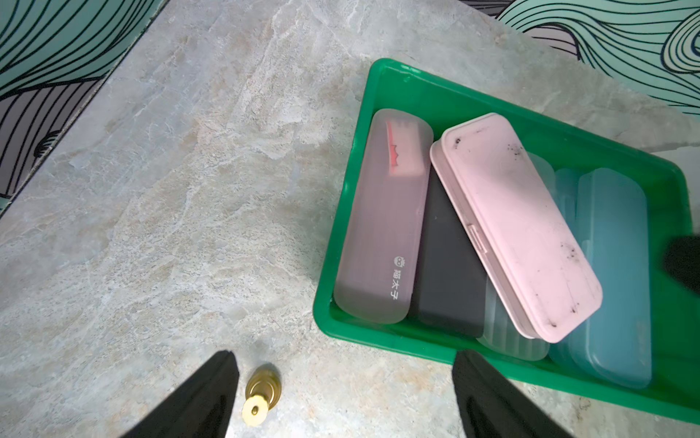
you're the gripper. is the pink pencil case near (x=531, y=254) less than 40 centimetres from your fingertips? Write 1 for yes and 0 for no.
1

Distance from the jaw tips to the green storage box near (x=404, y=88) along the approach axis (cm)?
about 23.6 centimetres

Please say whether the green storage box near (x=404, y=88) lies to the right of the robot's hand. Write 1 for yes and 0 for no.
1

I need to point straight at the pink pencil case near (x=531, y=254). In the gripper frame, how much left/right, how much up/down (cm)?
right by 17.2 centimetres / down by 4.2 centimetres

